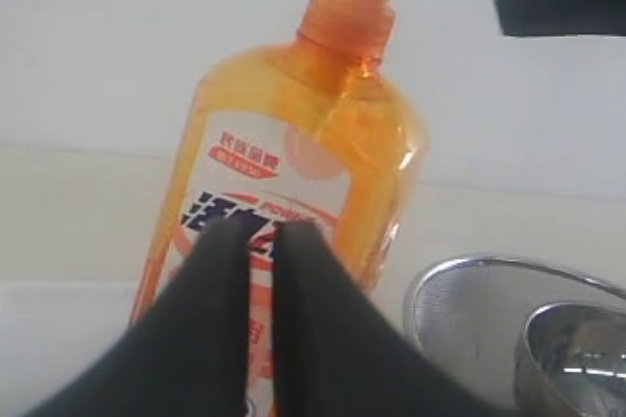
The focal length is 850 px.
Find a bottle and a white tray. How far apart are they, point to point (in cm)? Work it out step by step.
Bottle: pixel (298, 130), depth ~ 29.6 cm
White tray: pixel (25, 334), depth ~ 44.8 cm
Gap in the image plane ~ 18.0 cm
Depth gap = 44.8 - 29.6 = 15.2 cm
Straight-line distance = sqrt(gap in the image plane**2 + depth gap**2) = sqrt(18.0**2 + 15.2**2) = 23.6 cm
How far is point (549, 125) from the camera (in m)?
0.78
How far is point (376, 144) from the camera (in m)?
0.30
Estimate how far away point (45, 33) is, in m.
0.60
